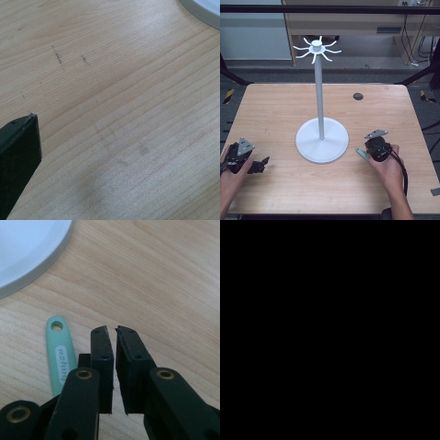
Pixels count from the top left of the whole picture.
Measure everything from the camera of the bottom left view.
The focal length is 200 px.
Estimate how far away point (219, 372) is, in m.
0.146
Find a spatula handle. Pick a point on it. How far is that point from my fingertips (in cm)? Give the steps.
Where the fingertips would meet: pixel (110, 345), depth ≈ 11.2 cm
Spatula handle: pixel (60, 353), depth ≈ 12.5 cm
Forward = object depth - fingertip depth = 12.5 - 11.2 = 1.3 cm
Right of the fingertips ≈ -3.1 cm
Down from the fingertips ≈ 0.6 cm
Total distance = sqrt(forward^2 + right^2 + down^2) = sqrt(1.3^2 + (-3.1)^2 + 0.6^2) = 3.4 cm
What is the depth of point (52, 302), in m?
0.144
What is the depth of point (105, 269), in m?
0.162
